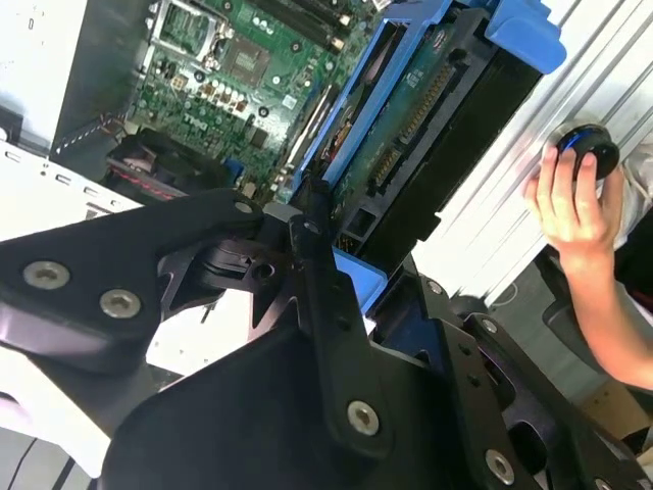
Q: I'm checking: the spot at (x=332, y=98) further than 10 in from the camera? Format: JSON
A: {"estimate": true}
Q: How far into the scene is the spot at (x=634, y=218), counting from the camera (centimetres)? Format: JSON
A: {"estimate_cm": 74.6}
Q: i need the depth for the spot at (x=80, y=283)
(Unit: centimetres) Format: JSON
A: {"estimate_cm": 6.6}
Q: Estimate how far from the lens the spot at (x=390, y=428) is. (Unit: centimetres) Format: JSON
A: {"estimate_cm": 6.4}
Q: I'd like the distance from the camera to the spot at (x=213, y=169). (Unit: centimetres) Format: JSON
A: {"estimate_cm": 39.9}
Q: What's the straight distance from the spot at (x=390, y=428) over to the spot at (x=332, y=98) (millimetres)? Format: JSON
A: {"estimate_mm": 345}
